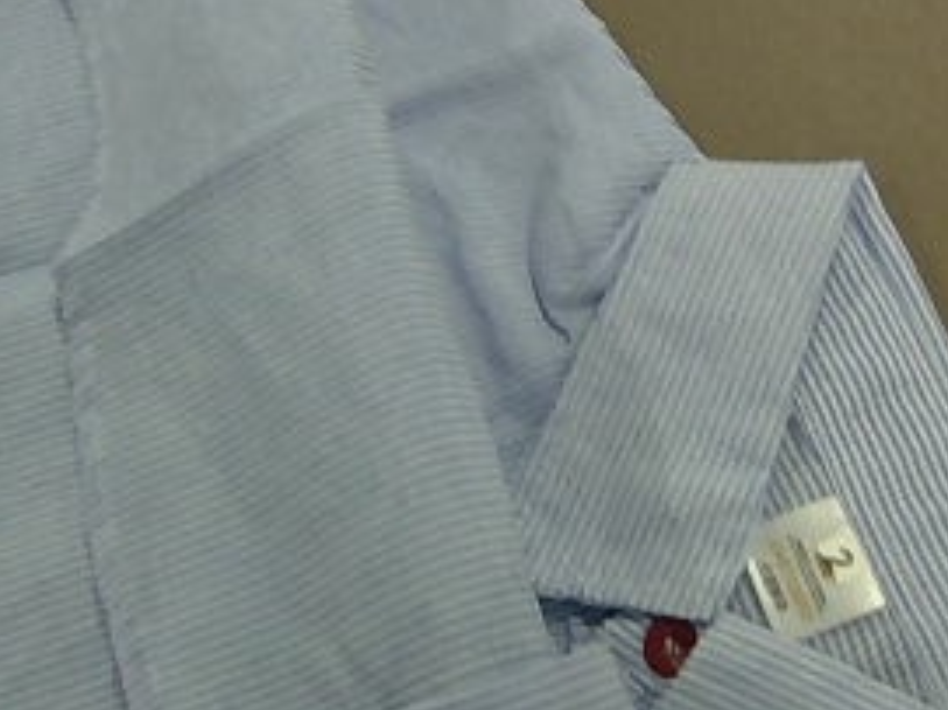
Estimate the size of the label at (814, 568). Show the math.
Physical size ≈ 2.4 cm
Edge pixels: (756, 594), (862, 548)
Size in the image = √((862 - 756)² + (594 - 548)²) = 116 px
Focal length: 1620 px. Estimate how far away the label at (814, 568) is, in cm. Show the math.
Distance = focal length × physical size / size in the image = 1620 × 2.4 / 116 = 33.5 cm
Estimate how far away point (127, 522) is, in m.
0.35
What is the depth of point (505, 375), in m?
0.36
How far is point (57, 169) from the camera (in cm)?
40.0
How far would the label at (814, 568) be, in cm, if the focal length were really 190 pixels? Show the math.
Distance = focal length × physical size / size in the image = 190 × 2.4 / 116 = 3.9 cm
